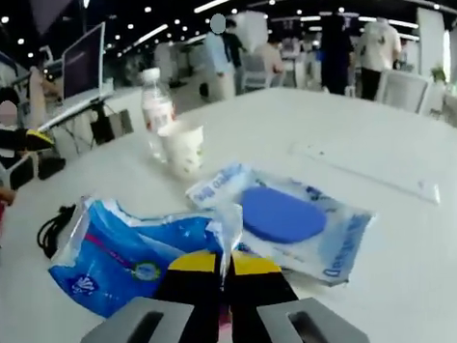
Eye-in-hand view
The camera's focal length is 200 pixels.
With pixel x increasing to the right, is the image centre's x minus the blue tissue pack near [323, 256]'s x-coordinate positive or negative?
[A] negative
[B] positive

[A] negative

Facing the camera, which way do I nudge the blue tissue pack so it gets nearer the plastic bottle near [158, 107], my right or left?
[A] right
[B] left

[A] right

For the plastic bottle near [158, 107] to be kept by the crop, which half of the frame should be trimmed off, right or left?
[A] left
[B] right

[B] right

